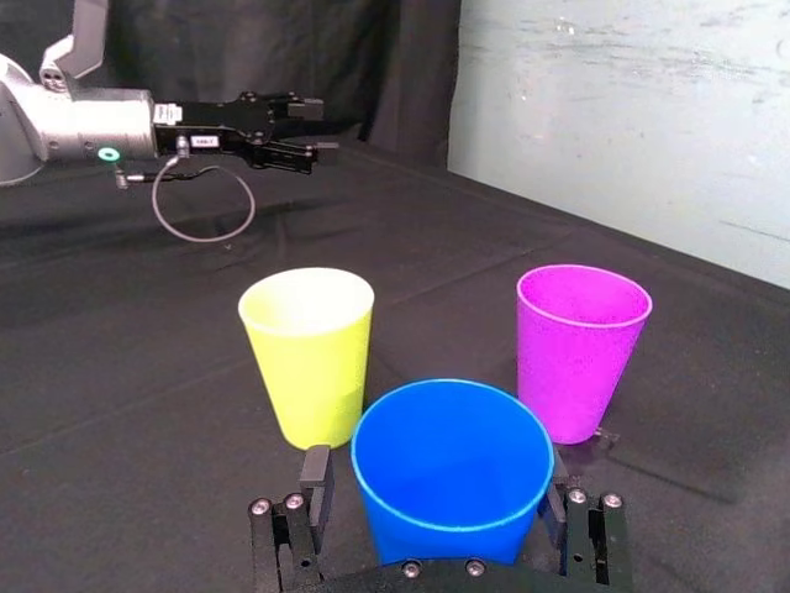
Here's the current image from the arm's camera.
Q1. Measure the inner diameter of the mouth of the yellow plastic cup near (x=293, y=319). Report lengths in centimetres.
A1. 6.0

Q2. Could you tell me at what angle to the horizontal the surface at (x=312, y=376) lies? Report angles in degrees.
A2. 81

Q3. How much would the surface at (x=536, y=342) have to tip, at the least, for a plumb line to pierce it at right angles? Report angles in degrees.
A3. 82

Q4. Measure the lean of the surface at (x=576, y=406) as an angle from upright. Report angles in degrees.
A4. 7

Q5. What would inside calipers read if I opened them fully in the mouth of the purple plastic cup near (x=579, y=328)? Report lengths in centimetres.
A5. 6.3

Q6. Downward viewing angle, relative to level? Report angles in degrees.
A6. 30

